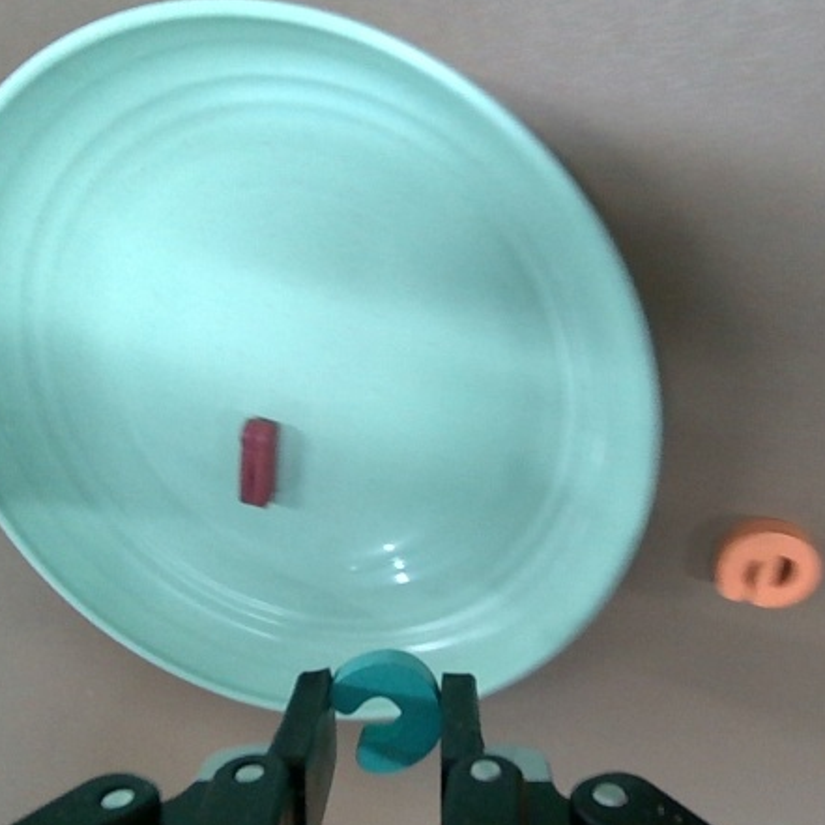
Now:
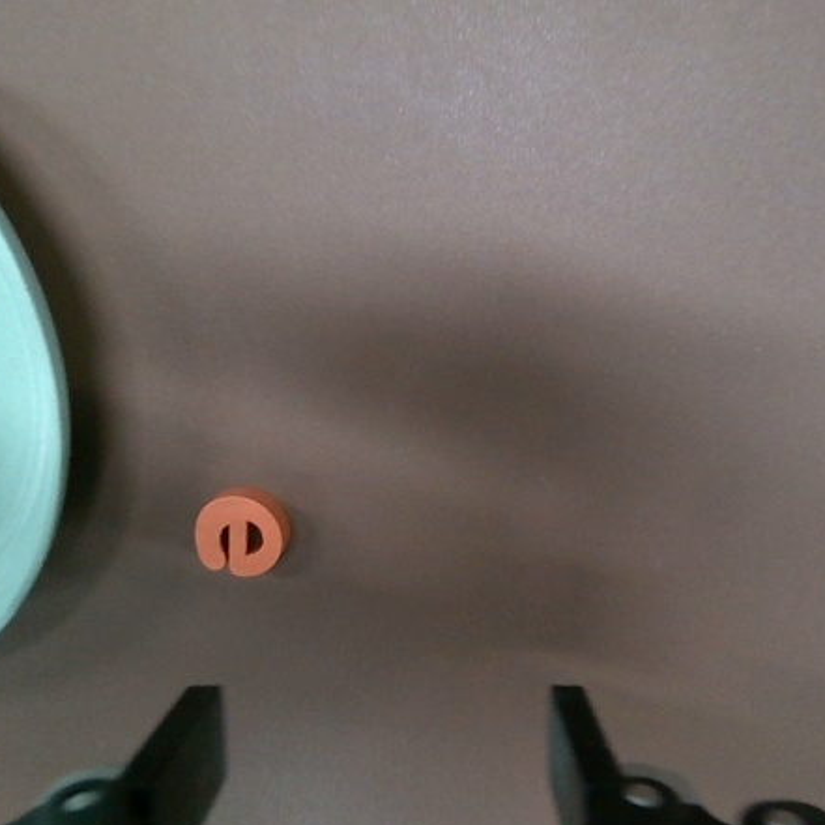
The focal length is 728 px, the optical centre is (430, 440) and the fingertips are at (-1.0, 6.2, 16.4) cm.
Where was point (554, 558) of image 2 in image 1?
out of view
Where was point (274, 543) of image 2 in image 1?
[808, 579]
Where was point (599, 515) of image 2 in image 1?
out of view
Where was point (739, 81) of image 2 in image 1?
out of view
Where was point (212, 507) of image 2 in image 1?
[745, 541]
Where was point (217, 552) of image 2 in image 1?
[739, 583]
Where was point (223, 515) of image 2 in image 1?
[755, 549]
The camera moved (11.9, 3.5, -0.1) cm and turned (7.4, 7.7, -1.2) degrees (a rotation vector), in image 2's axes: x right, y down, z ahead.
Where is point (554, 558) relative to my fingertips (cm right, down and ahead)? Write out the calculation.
Same point in image 1: out of view, so can't triangulate
Depth ≈ 20.5 cm
Right of the camera = (x - centre x) × depth / focal length = (554 - 430) × 20.5 / 728 = 3.5 cm
Down from the camera = (y - centre y) × depth / focal length = (558 - 440) × 20.5 / 728 = 3.3 cm
Offset = (right, down, depth) - fingertips = (3.5, 3.3, 20.5) - (-1.0, 6.2, 16.4) = (4.5, -2.9, 4.1) cm
Between the fingers? no
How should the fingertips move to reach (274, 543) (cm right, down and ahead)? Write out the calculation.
Same point in image 1: (808, 579)
Lens distortion: small
Corrected for the turn = (808, 579) rotated by (-7.4, -7.7, 1.2) degrees = (697, 675)
Parallax in x = 697 - 274 = 423 px
Pixels from centre = 697 - 430 = 267 px
Depth = (focal length × move right - pixels from centre × move ahead) / parallax = (728 × 11.9 - 267 × (-0.1)) / 423 = (8663.2 - (-26.7)) / 423 = 8689.9 / 423 = 20.5 cm
Right of the camera = (x - centre x) × depth / focal length = (274 - 430) × 20.5 / 728 = -4.4 cm
Down from the camera = (y - centre y) × depth / focal length = (543 - 440) × 20.5 / 728 = 2.9 cm
Offset = (right, down, depth) - fingertips = (-4.4, 2.9, 20.5) - (-1.0, 6.2, 16.4) = (-3.4, -3.3, 4.1) cm
Between the fingers? no
